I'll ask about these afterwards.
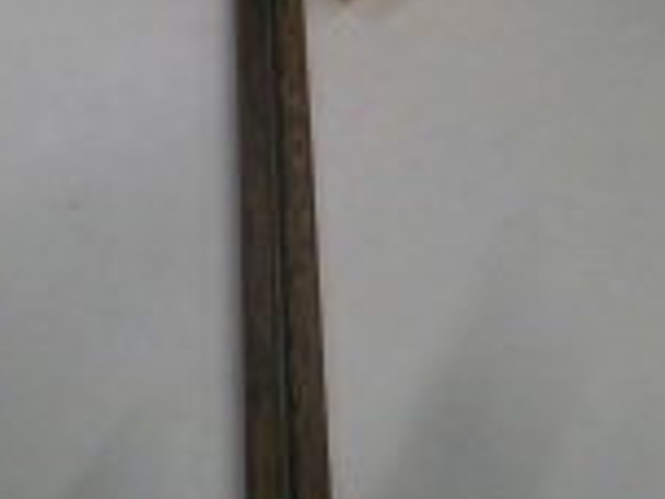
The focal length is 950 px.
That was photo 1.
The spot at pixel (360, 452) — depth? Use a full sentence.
The z-distance from the camera to the spot at pixel (360, 452) is 0.140 m.
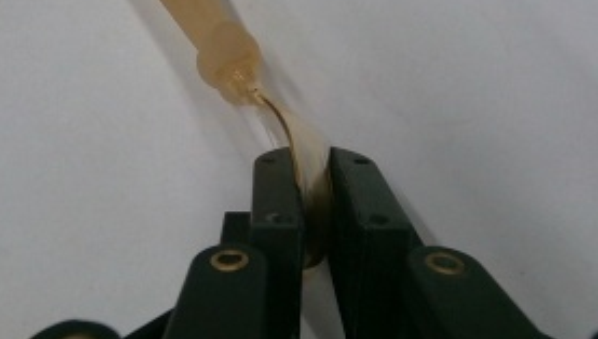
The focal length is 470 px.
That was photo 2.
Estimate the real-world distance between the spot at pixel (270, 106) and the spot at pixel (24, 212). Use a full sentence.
The spot at pixel (270, 106) and the spot at pixel (24, 212) are 0.067 m apart.
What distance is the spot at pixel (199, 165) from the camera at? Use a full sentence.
The distance between the lens and the spot at pixel (199, 165) is 0.114 m.
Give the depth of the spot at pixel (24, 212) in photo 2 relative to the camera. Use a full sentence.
Along the camera's viewing axis, the spot at pixel (24, 212) in photo 2 is 0.111 m out.
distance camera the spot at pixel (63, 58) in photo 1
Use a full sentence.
Seen from the camera, the spot at pixel (63, 58) in photo 1 lies at a depth of 0.171 m.
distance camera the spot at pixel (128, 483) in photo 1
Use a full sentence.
Relative to the camera, the spot at pixel (128, 483) in photo 1 sits at a depth of 0.129 m.
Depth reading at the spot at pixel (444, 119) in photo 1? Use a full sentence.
The z-distance from the camera to the spot at pixel (444, 119) in photo 1 is 0.183 m.
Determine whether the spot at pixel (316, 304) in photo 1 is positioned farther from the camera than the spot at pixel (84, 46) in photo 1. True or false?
False
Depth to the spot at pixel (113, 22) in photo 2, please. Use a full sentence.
The z-distance from the camera to the spot at pixel (113, 22) in photo 2 is 0.128 m.
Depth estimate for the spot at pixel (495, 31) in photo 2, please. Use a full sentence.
Looking through the camera, the spot at pixel (495, 31) in photo 2 is about 0.126 m away.
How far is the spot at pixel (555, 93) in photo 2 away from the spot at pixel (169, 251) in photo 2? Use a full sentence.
The 3D distance between the spot at pixel (555, 93) in photo 2 and the spot at pixel (169, 251) in photo 2 comes to 0.102 m.
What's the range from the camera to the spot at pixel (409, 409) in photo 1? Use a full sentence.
The distance between the lens and the spot at pixel (409, 409) in photo 1 is 0.146 m.
